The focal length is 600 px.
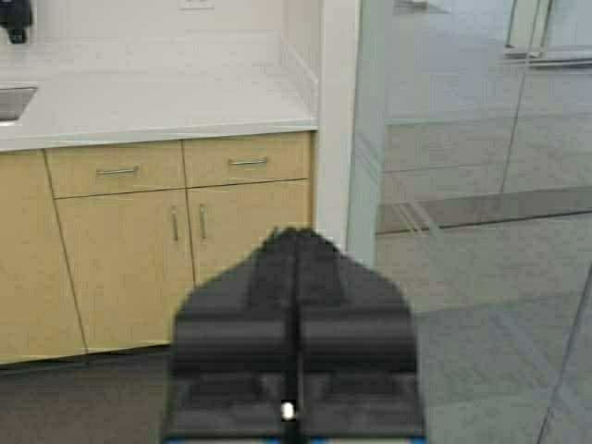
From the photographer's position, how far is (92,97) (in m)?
1.657

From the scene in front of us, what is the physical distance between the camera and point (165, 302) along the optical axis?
1.713 m

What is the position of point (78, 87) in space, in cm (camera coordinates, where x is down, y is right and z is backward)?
(-35.4, -69.5, -174.2)

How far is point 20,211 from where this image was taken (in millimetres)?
1497

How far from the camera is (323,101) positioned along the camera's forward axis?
1.470 metres

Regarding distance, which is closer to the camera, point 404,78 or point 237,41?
point 404,78

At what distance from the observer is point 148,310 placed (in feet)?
5.626

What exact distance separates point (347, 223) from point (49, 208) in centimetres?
77.5

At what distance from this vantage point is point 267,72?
187.9 centimetres

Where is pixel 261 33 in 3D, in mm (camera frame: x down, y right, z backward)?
(-565, -176, -1926)

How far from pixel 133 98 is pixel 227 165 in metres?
0.357

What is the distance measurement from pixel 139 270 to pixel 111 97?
48.8 centimetres

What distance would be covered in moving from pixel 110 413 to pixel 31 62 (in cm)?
108.0

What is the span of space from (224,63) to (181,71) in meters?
0.143

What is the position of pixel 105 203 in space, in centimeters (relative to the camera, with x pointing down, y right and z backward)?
(-1.3, -53.9, -153.0)

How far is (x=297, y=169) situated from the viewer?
1.588m

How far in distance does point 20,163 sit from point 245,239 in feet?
1.953

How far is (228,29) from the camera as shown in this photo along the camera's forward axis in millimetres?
1900

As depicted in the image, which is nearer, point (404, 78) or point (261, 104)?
point (404, 78)

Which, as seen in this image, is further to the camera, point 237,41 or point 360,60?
point 237,41

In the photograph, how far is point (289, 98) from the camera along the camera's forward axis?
5.402 ft
